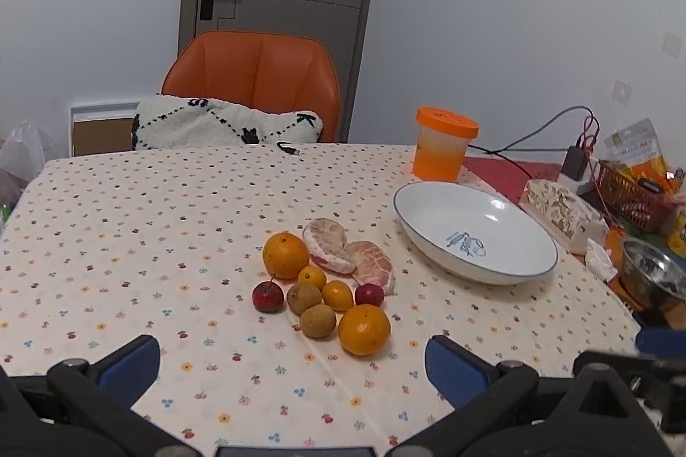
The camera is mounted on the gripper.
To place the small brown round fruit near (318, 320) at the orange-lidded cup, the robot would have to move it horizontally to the right in the image.
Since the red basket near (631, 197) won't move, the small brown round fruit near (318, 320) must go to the right in the image to meet it.
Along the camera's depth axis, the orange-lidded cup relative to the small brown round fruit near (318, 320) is farther.
